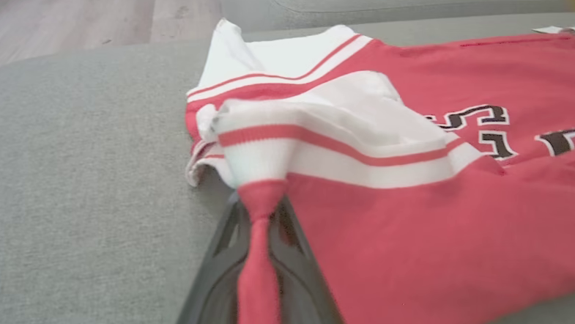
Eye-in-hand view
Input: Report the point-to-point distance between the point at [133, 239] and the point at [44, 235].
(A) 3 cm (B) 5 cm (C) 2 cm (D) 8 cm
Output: B
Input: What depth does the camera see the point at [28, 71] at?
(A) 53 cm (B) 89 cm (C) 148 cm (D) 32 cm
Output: D
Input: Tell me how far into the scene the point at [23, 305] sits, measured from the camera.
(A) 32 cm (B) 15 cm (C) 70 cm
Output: B
